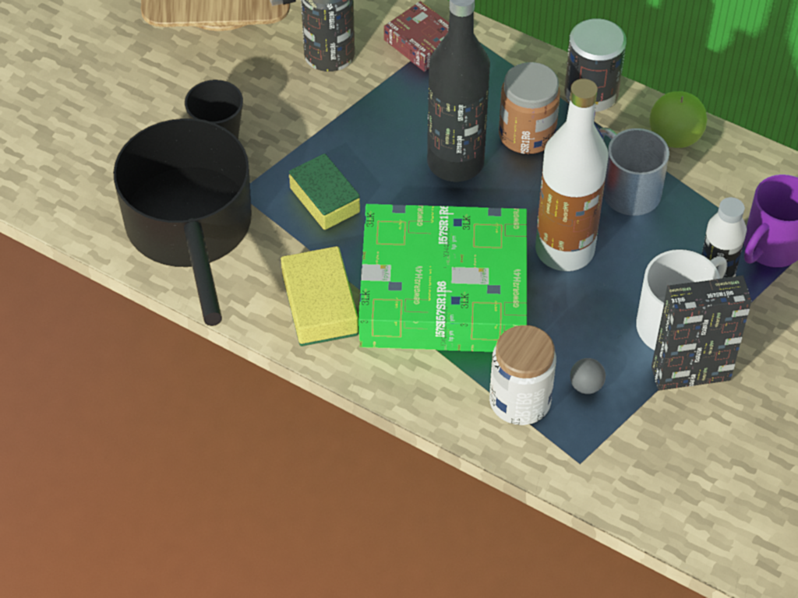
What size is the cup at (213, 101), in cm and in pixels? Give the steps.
Real size ~ 7.5 cm
Edge pixels: (188, 91), (241, 113)
Apparent size = sqrt((241 - 188)**2 + (113 - 91)**2) = 57 px
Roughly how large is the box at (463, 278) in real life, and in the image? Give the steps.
Real size ~ 20.1 cm
Edge pixels: (362, 275), (526, 280)
Apparent size = sqrt((526 - 362)**2 + (280 - 275)**2) = 164 px
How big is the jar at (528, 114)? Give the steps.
Real size ~ 12.1 cm
Edge pixels: (526, 153), (532, 62)
Apparent size = sqrt((532 - 526)**2 + (153 - 62)**2) = 91 px
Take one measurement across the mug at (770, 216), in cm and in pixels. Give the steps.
Real size ~ 11.3 cm
Edge pixels: (770, 177), (770, 265)
Apparent size = 265 - 177 = 88 px
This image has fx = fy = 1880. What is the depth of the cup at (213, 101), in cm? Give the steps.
Distance from the camera = focal length * real size / apparent size = 1880 * 7.5 / 57 = 247.4 cm
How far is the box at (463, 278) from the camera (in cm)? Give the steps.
Distance from the camera = focal length * real size / apparent size = 1880 * 20.1 / 164 = 230.4 cm
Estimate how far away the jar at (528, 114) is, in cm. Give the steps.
Distance from the camera = focal length * real size / apparent size = 1880 * 12.1 / 91 = 250.0 cm
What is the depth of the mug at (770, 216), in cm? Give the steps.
Distance from the camera = focal length * real size / apparent size = 1880 * 11.3 / 88 = 241.4 cm
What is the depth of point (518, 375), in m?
2.166
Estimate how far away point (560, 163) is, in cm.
223.3
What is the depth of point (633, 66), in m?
2.899
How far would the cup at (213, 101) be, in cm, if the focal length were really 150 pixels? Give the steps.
Distance from the camera = focal length * real size / apparent size = 150 * 7.5 / 57 = 19.7 cm
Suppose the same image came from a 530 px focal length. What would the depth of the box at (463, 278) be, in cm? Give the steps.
Distance from the camera = focal length * real size / apparent size = 530 * 20.1 / 164 = 65.0 cm
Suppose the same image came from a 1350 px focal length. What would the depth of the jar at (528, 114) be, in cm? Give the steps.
Distance from the camera = focal length * real size / apparent size = 1350 * 12.1 / 91 = 179.5 cm
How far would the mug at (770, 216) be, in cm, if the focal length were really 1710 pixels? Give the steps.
Distance from the camera = focal length * real size / apparent size = 1710 * 11.3 / 88 = 219.6 cm
